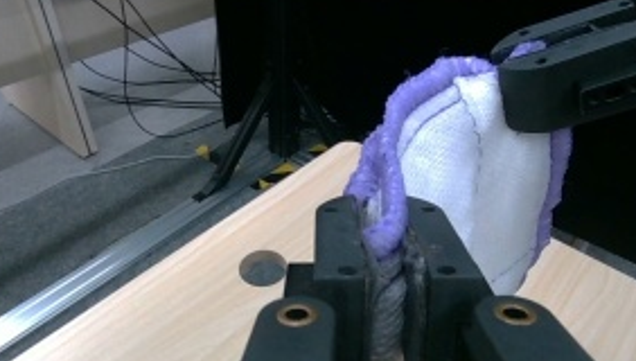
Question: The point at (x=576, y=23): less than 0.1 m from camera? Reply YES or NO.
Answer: NO.

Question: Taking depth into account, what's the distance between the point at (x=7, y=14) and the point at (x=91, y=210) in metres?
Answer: It comes to 0.56 m.

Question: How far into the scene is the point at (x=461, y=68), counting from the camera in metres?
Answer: It's roughly 0.14 m from the lens.

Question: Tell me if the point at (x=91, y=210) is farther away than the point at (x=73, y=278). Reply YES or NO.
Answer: YES.

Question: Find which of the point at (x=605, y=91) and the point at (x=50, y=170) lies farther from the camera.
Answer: That would be the point at (x=50, y=170).

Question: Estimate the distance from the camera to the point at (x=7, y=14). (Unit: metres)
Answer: The depth is 1.32 m.

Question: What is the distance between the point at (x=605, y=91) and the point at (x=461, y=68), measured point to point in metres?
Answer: Around 0.04 m.

